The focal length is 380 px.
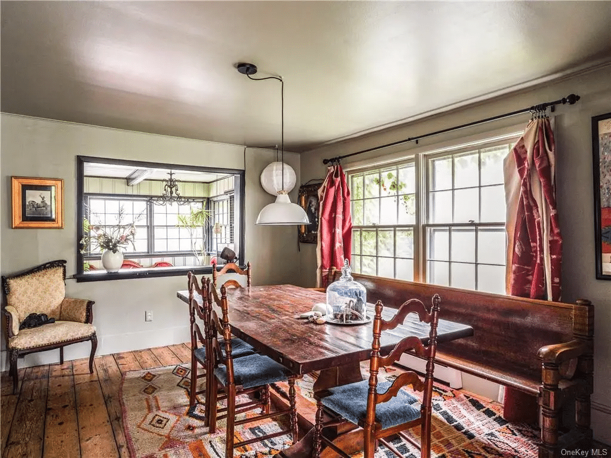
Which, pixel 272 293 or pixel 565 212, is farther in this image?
pixel 272 293

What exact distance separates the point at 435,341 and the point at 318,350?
562 millimetres

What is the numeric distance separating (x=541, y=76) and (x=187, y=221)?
24.6 feet

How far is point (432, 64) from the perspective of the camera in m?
2.49

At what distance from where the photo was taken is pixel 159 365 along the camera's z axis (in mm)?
3783

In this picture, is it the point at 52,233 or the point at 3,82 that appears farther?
the point at 52,233

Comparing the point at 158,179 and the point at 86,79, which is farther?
the point at 158,179

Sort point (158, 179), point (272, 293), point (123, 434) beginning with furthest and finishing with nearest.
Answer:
point (158, 179), point (272, 293), point (123, 434)

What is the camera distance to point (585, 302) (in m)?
2.34

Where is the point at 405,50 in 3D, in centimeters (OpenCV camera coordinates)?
(60, -108, 229)

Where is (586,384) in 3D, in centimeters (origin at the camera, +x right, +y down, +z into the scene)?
(173, 96, 233)

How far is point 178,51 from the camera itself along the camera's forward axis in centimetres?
228

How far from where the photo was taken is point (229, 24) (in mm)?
1985

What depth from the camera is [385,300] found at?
373 centimetres

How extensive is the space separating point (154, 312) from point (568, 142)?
4.25m

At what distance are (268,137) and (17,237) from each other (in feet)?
9.04

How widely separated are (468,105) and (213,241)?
6.68 m

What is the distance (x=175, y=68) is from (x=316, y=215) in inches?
112

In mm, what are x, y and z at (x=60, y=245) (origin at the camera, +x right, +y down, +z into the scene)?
(-2478, 163, 3850)

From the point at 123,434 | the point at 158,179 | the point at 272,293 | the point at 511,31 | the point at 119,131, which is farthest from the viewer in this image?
the point at 158,179

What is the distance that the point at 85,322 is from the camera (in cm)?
367

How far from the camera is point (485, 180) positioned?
3268mm

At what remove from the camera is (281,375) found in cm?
230
